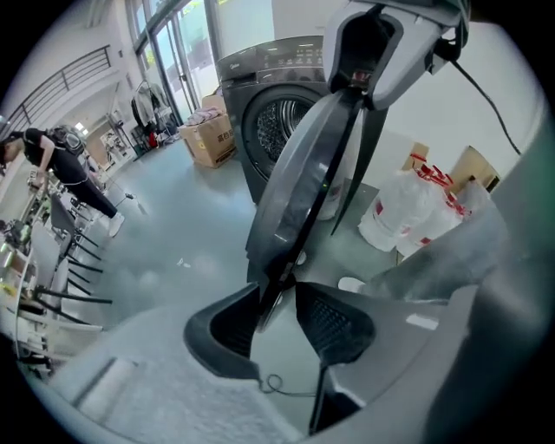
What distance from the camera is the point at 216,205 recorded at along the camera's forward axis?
97.1 centimetres

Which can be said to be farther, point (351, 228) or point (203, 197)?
point (203, 197)

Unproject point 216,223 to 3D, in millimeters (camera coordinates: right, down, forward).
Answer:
(-423, 16, 871)

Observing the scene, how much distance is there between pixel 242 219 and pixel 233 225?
0.224 feet

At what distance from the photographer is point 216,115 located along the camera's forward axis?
3.296 ft

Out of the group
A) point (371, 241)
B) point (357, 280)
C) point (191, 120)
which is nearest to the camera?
point (357, 280)

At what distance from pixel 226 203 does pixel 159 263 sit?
0.665 m

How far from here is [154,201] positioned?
1090 mm

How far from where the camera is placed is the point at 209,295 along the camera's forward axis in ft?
1.958

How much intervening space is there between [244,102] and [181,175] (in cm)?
136.5

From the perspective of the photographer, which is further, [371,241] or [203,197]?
[203,197]

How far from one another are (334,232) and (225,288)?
700mm

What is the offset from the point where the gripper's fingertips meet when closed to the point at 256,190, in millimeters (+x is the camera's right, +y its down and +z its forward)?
(-133, -243, 678)

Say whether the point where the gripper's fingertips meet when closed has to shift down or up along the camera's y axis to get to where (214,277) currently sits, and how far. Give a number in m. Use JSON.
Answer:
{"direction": "down", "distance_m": 0.262}

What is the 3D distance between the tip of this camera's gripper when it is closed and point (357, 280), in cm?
66.7

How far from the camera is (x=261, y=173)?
0.656m

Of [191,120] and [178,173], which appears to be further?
[178,173]

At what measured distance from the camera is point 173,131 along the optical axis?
212.4 cm

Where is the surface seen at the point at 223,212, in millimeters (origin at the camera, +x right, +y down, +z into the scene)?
(-394, -67, 927)

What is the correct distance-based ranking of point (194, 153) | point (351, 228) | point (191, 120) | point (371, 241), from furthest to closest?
1. point (194, 153)
2. point (191, 120)
3. point (351, 228)
4. point (371, 241)

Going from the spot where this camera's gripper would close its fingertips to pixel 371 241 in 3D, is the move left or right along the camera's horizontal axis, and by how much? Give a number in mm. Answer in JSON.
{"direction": "right", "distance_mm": 548}

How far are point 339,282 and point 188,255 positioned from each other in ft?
2.941

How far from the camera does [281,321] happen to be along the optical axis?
506 millimetres

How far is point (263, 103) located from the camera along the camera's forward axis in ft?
1.237

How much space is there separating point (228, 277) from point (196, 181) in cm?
106.0

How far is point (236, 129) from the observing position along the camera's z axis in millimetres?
516

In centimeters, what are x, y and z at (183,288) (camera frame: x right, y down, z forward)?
(-53.8, 38.9, 61.4)
